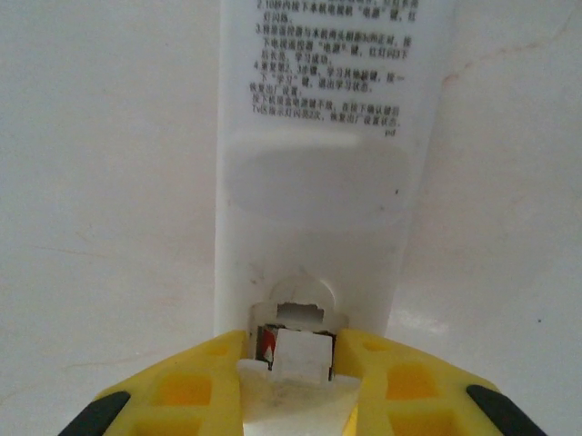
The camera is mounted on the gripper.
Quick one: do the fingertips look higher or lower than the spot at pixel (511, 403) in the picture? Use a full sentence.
The fingertips are higher in the picture.
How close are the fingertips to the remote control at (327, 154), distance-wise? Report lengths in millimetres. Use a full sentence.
Measured at the fingertips, my distance to the remote control at (327, 154) is 51 mm.
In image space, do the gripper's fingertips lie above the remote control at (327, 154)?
No.
